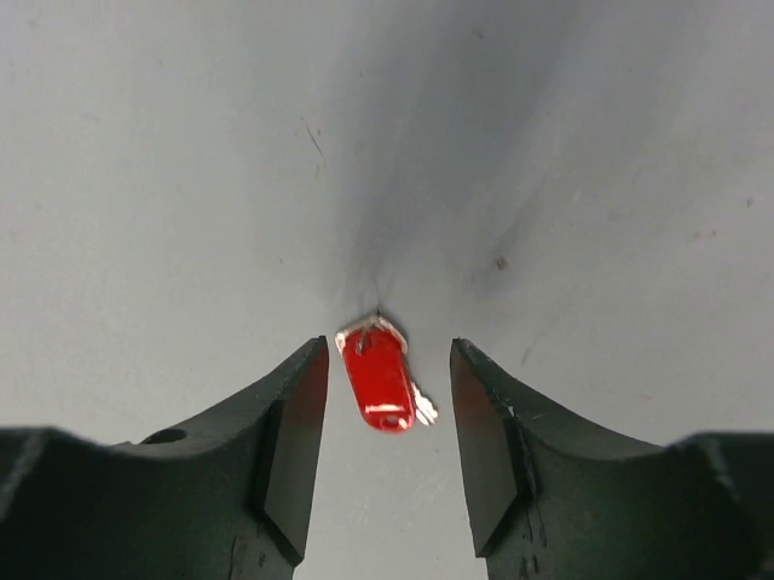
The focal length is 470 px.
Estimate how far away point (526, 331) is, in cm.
16.5
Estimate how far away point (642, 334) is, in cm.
16.0
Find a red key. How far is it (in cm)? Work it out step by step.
Location: (377, 381)
Endpoints: (353, 390), (408, 366)
Size in pixels = √((408 − 353)² + (390 − 366)²) = 60 px
Actual size ≈ 2.3 cm
Distance = focal length × actual size / size in pixels = 470 × 2.3 / 60 = 18.0 cm
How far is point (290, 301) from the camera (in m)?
0.172
